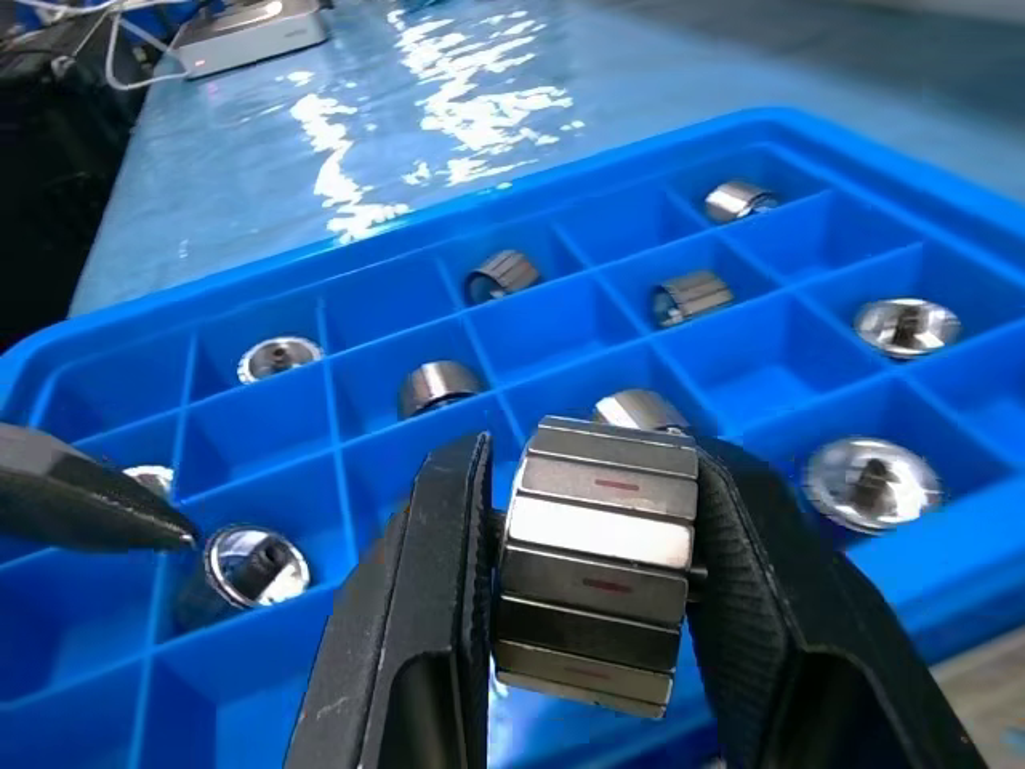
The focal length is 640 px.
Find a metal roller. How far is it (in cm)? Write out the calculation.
Pixel: (439, 383)
Opposite edges: (399, 396), (472, 371)
Apparent size = √((472 − 399)² + (396 − 371)²) = 77 px
Real size ≈ 2.4 cm
Distance = focal length × real size ÷ apparent size = 640 × 2.4 ÷ 77 = 19.9 cm
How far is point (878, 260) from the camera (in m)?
0.192
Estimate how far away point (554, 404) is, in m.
0.193
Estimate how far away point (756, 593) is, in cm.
6.6
